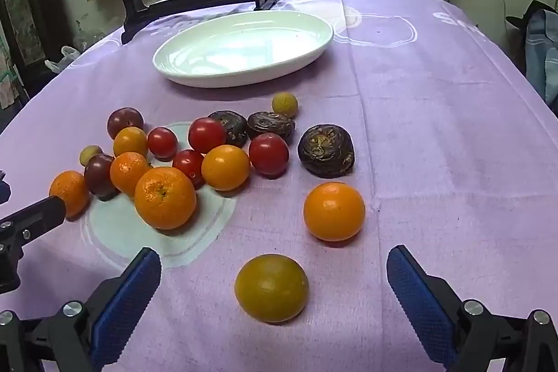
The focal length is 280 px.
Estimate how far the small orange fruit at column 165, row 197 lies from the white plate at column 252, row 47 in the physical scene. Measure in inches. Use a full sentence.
Going straight from the white plate at column 252, row 47 to the small orange fruit at column 165, row 197 covers 11.8 in.
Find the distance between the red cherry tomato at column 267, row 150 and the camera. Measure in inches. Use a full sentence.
The camera is separated from the red cherry tomato at column 267, row 150 by 8.2 in.
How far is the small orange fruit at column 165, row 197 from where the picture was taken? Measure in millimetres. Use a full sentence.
From the lens, the small orange fruit at column 165, row 197 is about 178 mm away.
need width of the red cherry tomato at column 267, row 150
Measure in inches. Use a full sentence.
The breadth of the red cherry tomato at column 267, row 150 is about 1.2 in.
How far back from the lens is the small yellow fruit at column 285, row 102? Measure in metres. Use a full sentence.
The small yellow fruit at column 285, row 102 is at a depth of 0.263 m.
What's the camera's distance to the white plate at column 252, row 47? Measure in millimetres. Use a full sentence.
In camera coordinates, the white plate at column 252, row 47 has a depth of 395 mm.
